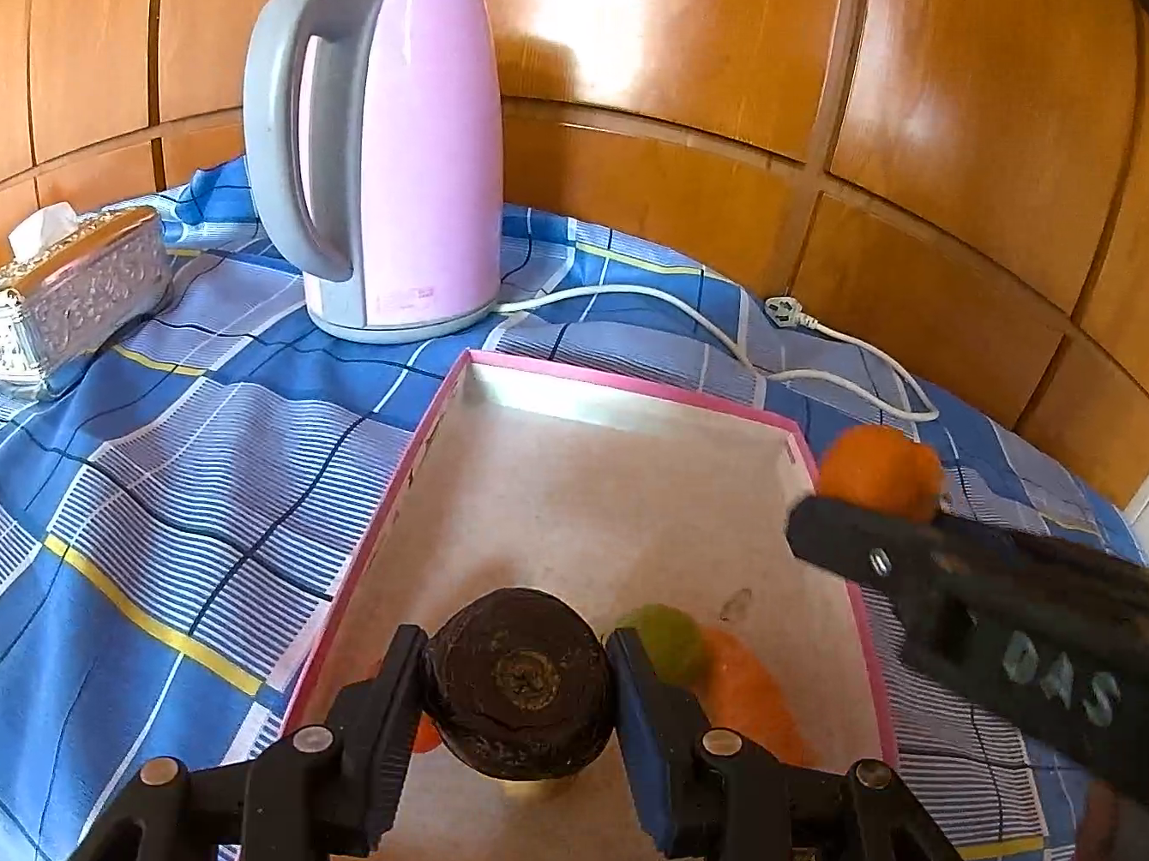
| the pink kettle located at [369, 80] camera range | 20.2cm |
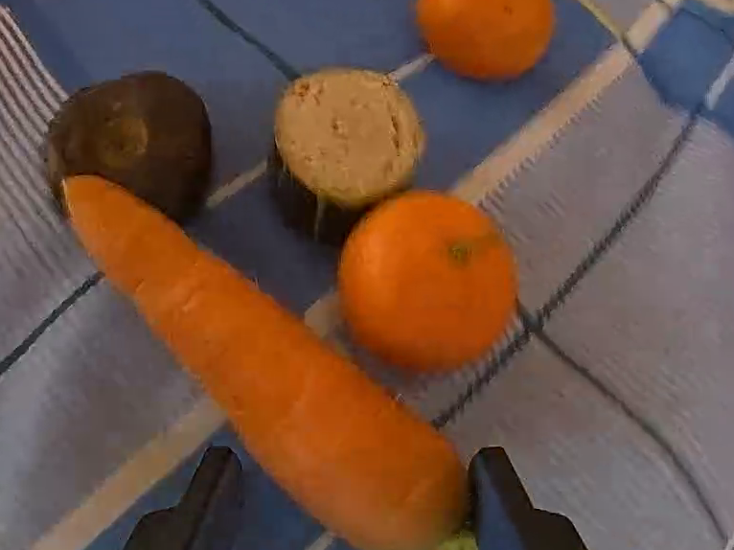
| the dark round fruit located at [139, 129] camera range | 11.6cm |
